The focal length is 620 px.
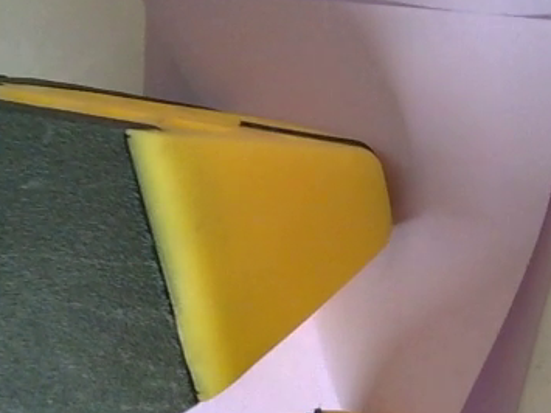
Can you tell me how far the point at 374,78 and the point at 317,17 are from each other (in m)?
0.016

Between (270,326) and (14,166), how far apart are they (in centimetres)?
3.7

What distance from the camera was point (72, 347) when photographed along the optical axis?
0.077m

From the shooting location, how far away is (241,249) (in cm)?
7.8

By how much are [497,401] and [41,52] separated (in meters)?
0.148

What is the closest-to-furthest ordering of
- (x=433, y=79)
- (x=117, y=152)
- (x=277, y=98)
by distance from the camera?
(x=117, y=152) → (x=433, y=79) → (x=277, y=98)

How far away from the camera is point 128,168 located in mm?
72

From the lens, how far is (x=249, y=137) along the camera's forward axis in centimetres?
8.4

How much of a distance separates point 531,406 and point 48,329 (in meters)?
0.070

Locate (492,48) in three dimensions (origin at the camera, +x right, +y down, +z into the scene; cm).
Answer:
(3.1, -2.2, 8.6)

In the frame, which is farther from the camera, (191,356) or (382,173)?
(382,173)

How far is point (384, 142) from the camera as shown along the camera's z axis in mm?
101

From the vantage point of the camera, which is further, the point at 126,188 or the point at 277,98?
the point at 277,98

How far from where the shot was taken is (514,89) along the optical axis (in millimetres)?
85

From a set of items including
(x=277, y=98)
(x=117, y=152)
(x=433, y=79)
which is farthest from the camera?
(x=277, y=98)

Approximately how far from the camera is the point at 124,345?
3.01 inches

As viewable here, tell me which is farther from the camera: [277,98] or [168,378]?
[277,98]

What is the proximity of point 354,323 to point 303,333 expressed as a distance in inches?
0.53

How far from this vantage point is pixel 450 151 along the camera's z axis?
0.093 m

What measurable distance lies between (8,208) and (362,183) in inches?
1.92

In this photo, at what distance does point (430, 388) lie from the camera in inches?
4.05

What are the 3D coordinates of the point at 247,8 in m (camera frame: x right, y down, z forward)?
(-0.005, -0.037, 0.117)

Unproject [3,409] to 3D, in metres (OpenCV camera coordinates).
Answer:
(-0.035, 0.026, 0.079)
